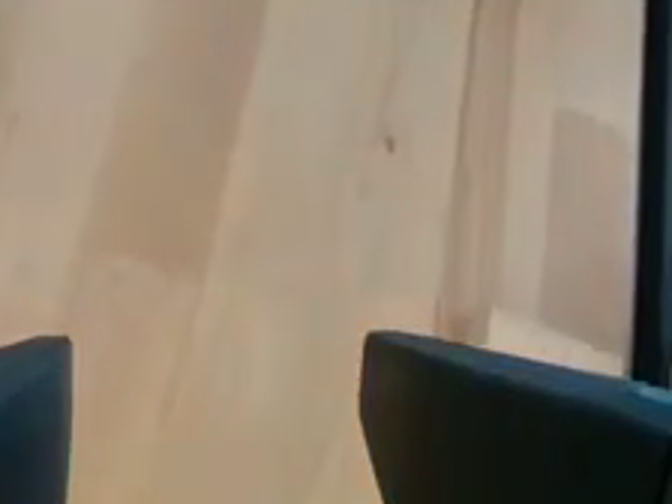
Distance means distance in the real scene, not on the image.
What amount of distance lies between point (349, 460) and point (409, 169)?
126 millimetres

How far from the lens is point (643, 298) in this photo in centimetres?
46.1

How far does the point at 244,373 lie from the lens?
354 mm

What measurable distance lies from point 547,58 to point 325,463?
0.230 meters

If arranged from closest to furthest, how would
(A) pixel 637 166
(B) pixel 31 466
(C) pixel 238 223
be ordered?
(B) pixel 31 466 → (C) pixel 238 223 → (A) pixel 637 166

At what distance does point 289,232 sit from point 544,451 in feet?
0.994

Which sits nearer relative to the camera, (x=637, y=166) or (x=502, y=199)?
(x=502, y=199)

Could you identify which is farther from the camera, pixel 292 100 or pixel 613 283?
pixel 613 283

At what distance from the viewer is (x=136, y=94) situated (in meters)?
0.365

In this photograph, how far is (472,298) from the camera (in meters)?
0.417

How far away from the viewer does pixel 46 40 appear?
353 millimetres

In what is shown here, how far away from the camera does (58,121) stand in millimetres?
346

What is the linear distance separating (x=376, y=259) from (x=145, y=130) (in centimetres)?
10.5

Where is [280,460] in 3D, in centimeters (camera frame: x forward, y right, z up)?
(35.1, -2.1, -7.4)

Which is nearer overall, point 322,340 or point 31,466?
point 31,466

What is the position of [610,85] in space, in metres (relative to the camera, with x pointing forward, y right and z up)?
(0.498, 0.126, 0.080)

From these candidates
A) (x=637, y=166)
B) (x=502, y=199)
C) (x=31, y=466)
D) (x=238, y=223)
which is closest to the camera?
(x=31, y=466)

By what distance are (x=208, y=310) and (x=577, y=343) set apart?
0.167 m

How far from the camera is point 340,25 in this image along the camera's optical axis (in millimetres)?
426

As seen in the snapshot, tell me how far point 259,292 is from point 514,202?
0.440 feet

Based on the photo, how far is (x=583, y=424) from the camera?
77 millimetres

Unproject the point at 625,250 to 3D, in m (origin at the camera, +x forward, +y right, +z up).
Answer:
(0.469, 0.124, 0.001)

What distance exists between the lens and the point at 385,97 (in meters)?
0.426
